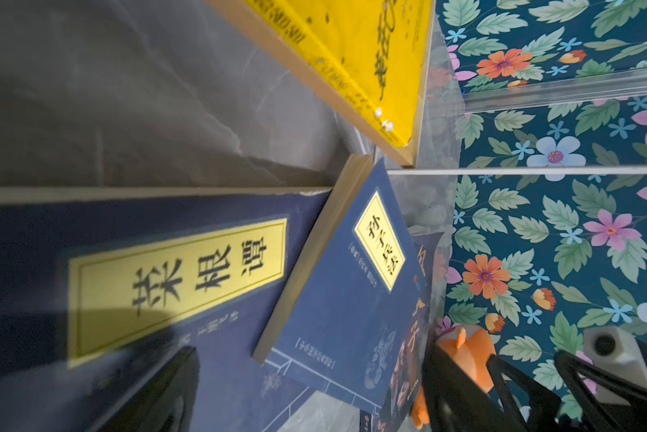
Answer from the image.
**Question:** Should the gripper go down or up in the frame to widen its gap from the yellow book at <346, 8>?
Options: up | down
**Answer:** down

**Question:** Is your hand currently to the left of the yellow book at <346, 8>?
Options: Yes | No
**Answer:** Yes

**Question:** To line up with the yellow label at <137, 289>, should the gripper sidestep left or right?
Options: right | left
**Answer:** left

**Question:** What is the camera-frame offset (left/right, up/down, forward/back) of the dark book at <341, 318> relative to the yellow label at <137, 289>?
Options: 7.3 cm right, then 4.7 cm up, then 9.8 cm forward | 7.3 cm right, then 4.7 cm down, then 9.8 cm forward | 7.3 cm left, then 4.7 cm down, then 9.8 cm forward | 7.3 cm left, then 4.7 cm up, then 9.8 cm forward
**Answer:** 7.3 cm right, then 4.7 cm down, then 9.8 cm forward

